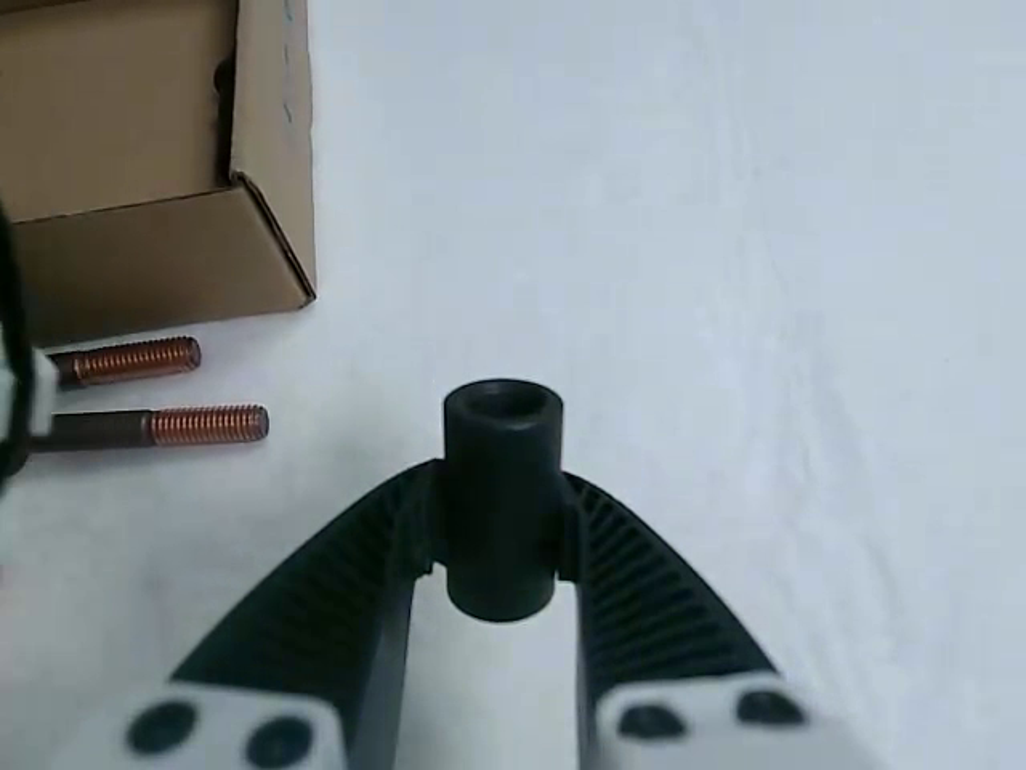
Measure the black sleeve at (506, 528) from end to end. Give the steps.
True span ~ 4.1 cm
Edges: (506, 379), (506, 621)
Span in the image = 621 - 379 = 242 px
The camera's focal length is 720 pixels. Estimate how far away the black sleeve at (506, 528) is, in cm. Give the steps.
Distance from the camera = focal length * true span / span in the image = 720 * 4.1 / 242 = 12.2 cm
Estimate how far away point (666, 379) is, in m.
0.19
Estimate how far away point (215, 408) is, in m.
0.19
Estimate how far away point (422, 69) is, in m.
0.23
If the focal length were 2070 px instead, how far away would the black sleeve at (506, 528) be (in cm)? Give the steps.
Distance from the camera = focal length * true span / span in the image = 2070 * 4.1 / 242 = 35.1 cm
